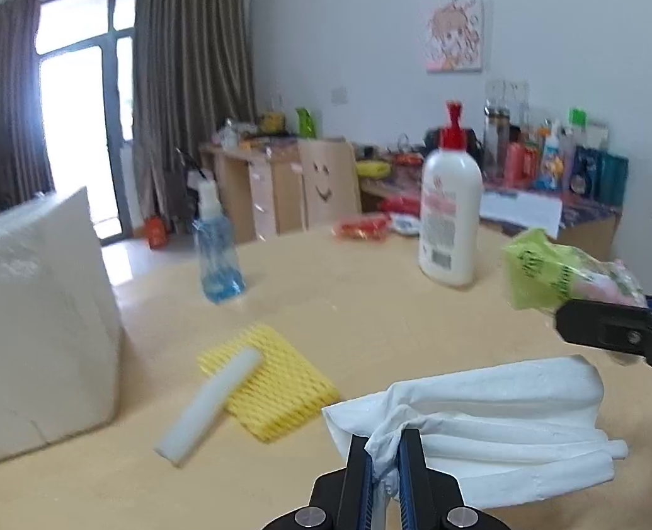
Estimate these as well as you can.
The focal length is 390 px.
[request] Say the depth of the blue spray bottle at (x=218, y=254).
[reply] Maybe 40.2cm.
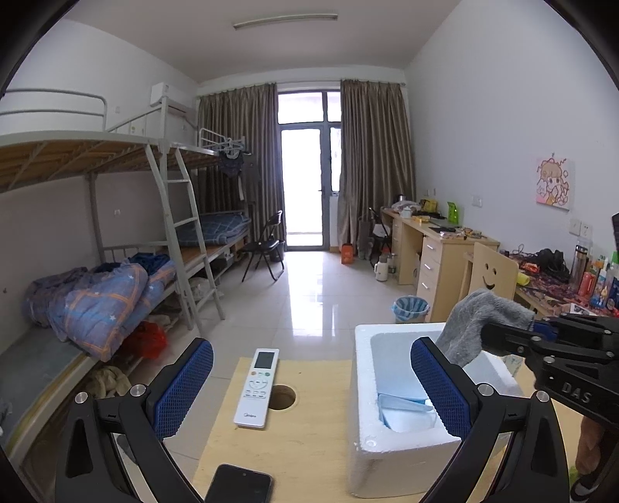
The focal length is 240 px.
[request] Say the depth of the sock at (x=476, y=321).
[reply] Maybe 14.1cm.
